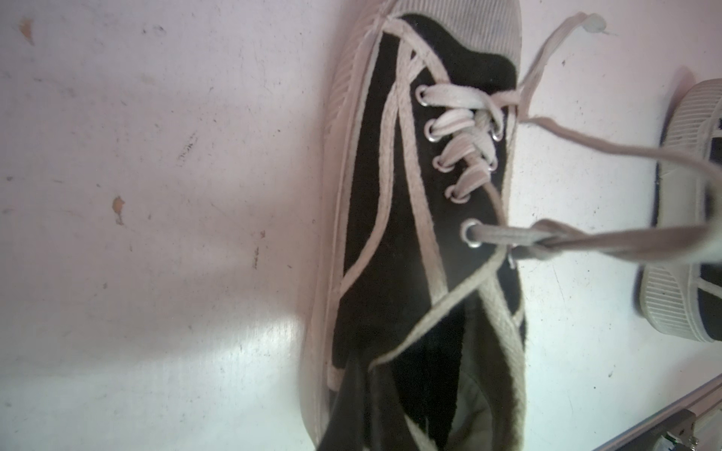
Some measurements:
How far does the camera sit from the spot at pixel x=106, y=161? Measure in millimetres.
I'd say 100 mm.

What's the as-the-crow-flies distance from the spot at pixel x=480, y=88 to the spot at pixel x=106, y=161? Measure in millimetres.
Looks like 165 mm.

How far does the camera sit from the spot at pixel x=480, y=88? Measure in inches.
4.8 in or so.

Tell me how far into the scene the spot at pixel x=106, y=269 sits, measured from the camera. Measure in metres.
0.103 m from the camera.

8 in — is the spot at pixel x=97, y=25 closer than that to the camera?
Yes.

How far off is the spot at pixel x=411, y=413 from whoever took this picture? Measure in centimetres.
About 10.4 cm.

